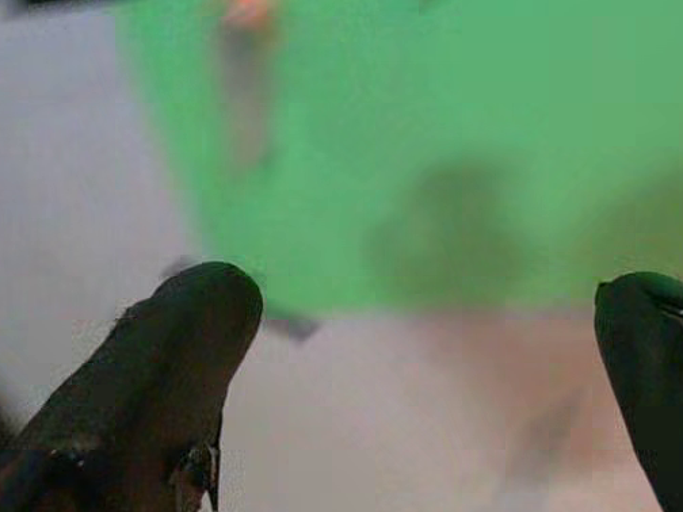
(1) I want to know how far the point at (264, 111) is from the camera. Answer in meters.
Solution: Maybe 0.328 m.
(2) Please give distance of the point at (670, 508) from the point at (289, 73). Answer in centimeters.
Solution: Roughly 28.5 cm in a straight line.
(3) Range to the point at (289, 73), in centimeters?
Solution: It's 31.2 cm away.
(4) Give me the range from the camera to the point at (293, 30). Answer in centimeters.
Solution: Somewhere near 29.7 cm.
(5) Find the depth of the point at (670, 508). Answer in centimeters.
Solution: I'd say 7.3 cm.
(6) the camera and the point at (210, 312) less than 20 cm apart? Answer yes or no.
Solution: yes
